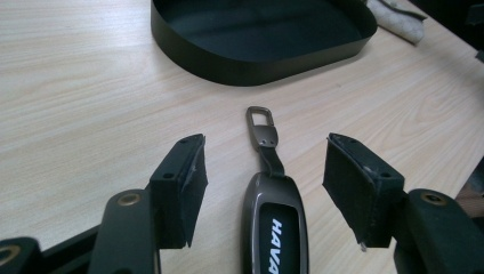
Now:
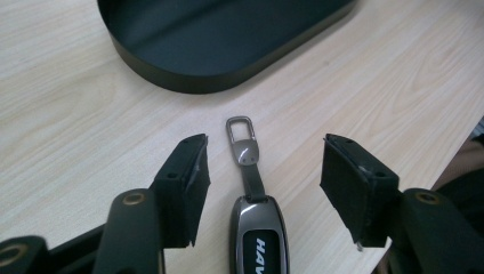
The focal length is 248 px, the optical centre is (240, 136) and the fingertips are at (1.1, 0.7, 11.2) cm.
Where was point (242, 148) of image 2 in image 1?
[262, 131]
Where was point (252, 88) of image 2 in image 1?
[272, 90]
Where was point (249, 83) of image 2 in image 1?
[269, 86]
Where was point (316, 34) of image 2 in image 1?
[329, 62]
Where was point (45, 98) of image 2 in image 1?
[78, 58]
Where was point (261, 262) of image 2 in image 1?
[277, 243]
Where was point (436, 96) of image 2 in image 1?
[438, 130]
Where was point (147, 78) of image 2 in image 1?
[177, 61]
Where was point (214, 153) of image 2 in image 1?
[230, 135]
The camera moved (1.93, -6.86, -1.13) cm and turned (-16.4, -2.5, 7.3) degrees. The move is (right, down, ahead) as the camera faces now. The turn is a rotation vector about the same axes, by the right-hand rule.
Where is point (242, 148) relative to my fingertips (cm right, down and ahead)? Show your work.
In image 1: (262, 131)
Lens distortion: small
Corrected for the turn = (262, 131) rotated by (16.4, 2.5, -7.3) degrees = (269, 54)
Disparity in y = 54 - 148 = -94 px
Pixels from centre = 54 - 136 = -82 px
Depth = (focal length * move down - pixels from centre * move ahead) / disparity = (248 * (-6.86) - (-82) * (-1.13)) / (-94) = (-1701.28 - 92.66) / (-94) = -1793.94 / (-94) = 19.1 cm
Right of the camera = (x - centre x) * depth / focal length = (242 - 240) * 19.1 / 248 = 0.2 cm
Down from the camera = (y - centre y) * depth / focal length = (148 - 136) * 19.1 / 248 = 0.9 cm
Offset = (right, down, depth) - fingertips = (0.2, 0.9, 19.1) - (1.1, 0.7, 11.2) = (-0.9, 0.2, 7.9) cm
Is that point where the fingertips would close? no
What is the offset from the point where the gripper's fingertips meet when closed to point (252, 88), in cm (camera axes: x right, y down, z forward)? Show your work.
In image 1: (272, 90)
Lens distortion: small
Corrected for the turn = (272, 90) rotated by (16.4, 2.5, -7.3) degrees = (275, 5)
Disparity in y = 5 - 88 = -83 px
Pixels from centre = 5 - 136 = -131 px
Depth = (focal length * move down - pixels from centre * move ahead) / disparity = (248 * (-6.86) - (-131) * (-1.13)) / (-83) = (-1701.28 - 148.03) / (-83) = -1849.31 / (-83) = 22.3 cm
Right of the camera = (x - centre x) * depth / focal length = (252 - 240) * 22.3 / 248 = 1.1 cm
Down from the camera = (y - centre y) * depth / focal length = (88 - 136) * 22.3 / 248 = -4.3 cm
Offset = (right, down, depth) - fingertips = (1.1, -4.3, 22.3) - (1.1, 0.7, 11.2) = (0.0, -5.0, 11.1) cm
Is that point where the fingertips would close? no
